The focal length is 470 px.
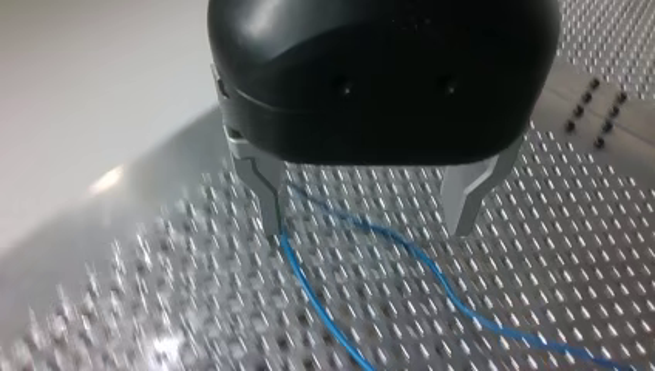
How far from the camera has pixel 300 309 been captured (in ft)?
1.000

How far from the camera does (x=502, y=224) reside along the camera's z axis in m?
0.373

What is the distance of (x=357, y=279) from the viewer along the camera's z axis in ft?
1.063

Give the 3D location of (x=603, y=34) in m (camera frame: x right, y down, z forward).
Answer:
(0.330, -0.202, 0.574)

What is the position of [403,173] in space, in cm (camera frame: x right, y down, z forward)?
(5.9, -2.2, 38.9)

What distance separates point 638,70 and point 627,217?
23.8 cm

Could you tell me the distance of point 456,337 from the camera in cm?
30.9

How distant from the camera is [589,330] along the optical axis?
1.074 ft

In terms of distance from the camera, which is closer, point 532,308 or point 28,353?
point 28,353

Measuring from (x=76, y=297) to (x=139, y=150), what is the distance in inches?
4.85

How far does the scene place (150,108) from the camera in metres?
0.391

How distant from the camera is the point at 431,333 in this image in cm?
30.9

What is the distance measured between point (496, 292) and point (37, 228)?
31.6 centimetres

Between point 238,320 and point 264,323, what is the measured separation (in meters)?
0.016

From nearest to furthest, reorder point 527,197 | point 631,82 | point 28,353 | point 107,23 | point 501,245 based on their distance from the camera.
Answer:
point 28,353 → point 501,245 → point 527,197 → point 107,23 → point 631,82

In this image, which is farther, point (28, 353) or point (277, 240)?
point (277, 240)

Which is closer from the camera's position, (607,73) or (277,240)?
(277,240)

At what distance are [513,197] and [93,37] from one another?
0.400 m

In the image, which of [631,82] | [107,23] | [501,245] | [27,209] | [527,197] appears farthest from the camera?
[631,82]

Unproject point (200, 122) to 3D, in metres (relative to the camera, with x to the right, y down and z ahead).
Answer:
(-0.110, -0.064, 0.390)

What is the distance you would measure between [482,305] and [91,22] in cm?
42.6

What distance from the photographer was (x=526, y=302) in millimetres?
334

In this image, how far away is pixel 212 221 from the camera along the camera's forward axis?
0.335m
